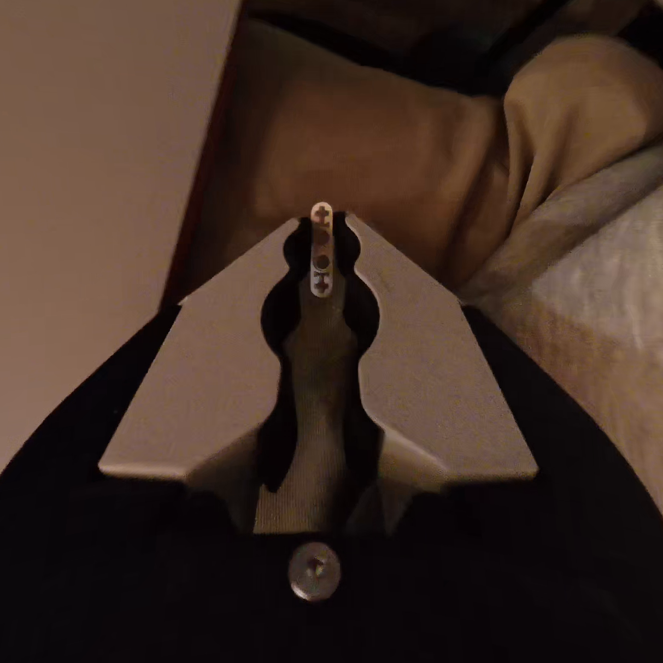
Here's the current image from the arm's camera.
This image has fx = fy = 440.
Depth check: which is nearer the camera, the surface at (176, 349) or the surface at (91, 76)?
the surface at (176, 349)
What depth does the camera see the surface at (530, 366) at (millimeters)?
85 millimetres
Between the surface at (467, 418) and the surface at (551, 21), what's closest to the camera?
the surface at (467, 418)
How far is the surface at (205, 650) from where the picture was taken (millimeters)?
49 millimetres
